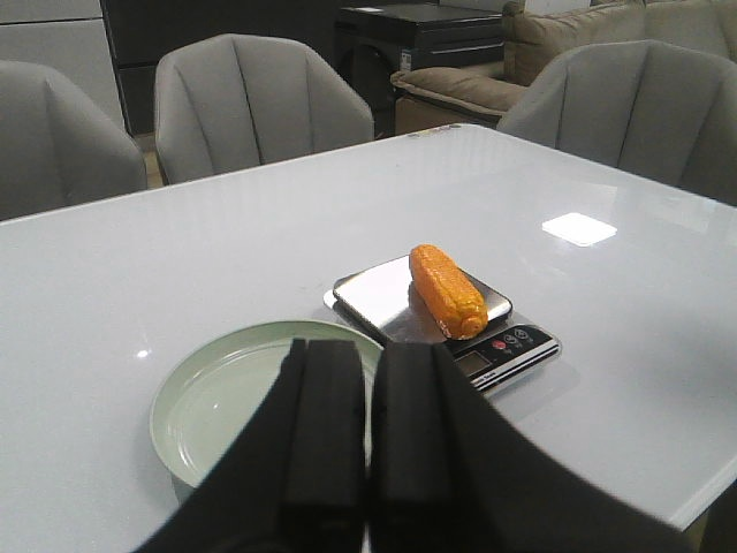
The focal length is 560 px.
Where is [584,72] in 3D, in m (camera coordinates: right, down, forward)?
(0.443, -0.369, 1.173)

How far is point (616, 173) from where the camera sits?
95.1 centimetres

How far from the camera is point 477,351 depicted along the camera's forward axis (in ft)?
1.645

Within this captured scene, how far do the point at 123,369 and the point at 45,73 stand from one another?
76.2 cm

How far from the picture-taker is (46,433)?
0.448 metres

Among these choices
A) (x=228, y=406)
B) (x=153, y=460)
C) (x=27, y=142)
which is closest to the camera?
(x=153, y=460)

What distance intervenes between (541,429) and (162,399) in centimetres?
30.1

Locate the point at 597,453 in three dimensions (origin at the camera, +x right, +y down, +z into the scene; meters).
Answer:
(0.173, 0.154, 0.434)

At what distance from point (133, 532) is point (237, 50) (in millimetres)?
1077

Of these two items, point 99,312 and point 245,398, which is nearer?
point 245,398

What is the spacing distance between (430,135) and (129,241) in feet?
2.059

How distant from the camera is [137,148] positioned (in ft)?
3.411

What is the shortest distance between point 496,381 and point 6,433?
1.294 ft

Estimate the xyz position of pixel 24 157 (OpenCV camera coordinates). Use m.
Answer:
(-0.611, -0.166, 1.010)

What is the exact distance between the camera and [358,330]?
0.526 metres

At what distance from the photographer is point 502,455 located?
76mm

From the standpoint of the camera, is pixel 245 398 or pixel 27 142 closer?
pixel 245 398

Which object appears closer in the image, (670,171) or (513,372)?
(513,372)

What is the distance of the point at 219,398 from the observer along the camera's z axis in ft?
1.538

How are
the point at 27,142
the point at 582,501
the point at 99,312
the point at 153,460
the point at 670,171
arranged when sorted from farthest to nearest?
the point at 670,171 > the point at 27,142 > the point at 99,312 > the point at 153,460 > the point at 582,501

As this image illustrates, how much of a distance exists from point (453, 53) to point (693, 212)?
1.490m

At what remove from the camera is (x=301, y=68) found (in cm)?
126.8

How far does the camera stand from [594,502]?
0.216ft
